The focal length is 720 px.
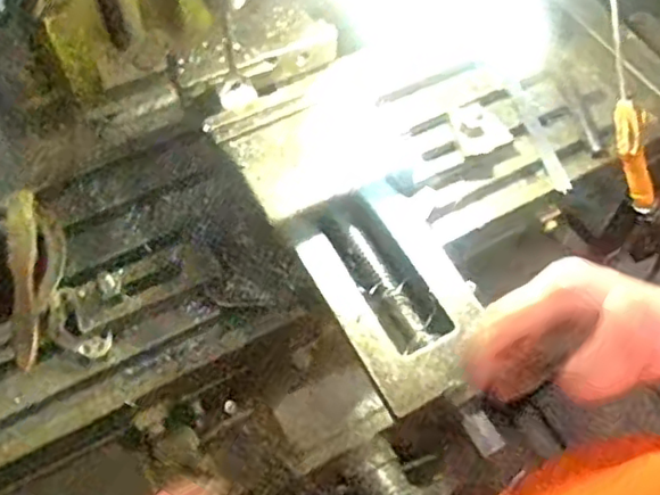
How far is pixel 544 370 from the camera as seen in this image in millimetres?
386

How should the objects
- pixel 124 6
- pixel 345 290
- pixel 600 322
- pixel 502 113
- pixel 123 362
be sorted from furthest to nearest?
pixel 124 6 > pixel 502 113 > pixel 123 362 > pixel 345 290 > pixel 600 322

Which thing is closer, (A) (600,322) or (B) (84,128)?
(A) (600,322)

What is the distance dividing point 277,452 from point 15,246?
325mm

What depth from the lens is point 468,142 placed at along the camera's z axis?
645mm

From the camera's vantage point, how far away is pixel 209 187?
2.216 feet

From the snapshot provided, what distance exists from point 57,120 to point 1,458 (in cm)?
51.6

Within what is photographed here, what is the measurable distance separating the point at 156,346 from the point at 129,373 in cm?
2.9

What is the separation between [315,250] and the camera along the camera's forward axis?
0.524 metres

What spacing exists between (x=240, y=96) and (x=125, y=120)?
428mm

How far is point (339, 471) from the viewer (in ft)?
2.398

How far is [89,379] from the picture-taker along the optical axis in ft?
1.909

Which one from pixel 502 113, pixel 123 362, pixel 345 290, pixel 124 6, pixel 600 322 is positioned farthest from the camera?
pixel 124 6

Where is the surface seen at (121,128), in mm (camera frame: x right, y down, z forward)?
(-263, -151, 915)

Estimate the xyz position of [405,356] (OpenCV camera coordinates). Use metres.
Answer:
(0.052, 0.073, 0.493)

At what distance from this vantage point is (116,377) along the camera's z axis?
58.2 cm

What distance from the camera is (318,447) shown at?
734 mm

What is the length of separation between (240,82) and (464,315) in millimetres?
242

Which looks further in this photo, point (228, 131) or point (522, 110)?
point (522, 110)

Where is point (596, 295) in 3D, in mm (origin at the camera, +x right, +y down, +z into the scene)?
(140, 25, 379)

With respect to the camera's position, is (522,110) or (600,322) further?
(522,110)

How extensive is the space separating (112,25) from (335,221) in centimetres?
53.6

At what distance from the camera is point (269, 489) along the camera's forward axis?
72.9 centimetres
